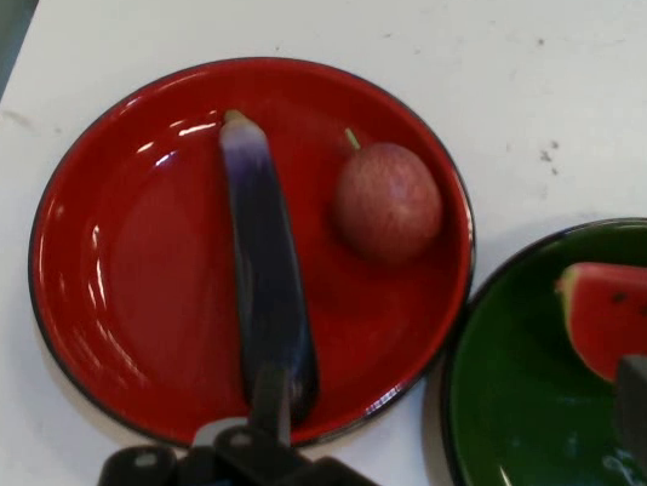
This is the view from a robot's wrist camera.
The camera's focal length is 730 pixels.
Q: What depth does the camera see the round fruit located at [388, 203] at?
[A] 0.718 meters
[B] 0.382 meters
[C] 1.350 meters
[D] 0.203 meters
A: [B] 0.382 meters
Q: What depth does the camera see the slice located at [635, 319] at?
[A] 0.605 meters
[B] 0.339 meters
[C] 0.190 meters
A: [B] 0.339 meters
Q: What depth does the camera see the green plate located at [505, 423] at?
[A] 0.213 meters
[B] 0.376 meters
A: [B] 0.376 meters
Q: What depth does the camera see the red plate located at [132, 266] at?
[A] 0.429 meters
[B] 0.911 meters
[C] 0.202 meters
A: [A] 0.429 meters
Q: What depth does the camera see the eggplant located at [264, 278] at?
[A] 0.382 meters
[B] 0.783 meters
[C] 0.267 meters
[D] 0.547 meters
A: [A] 0.382 meters
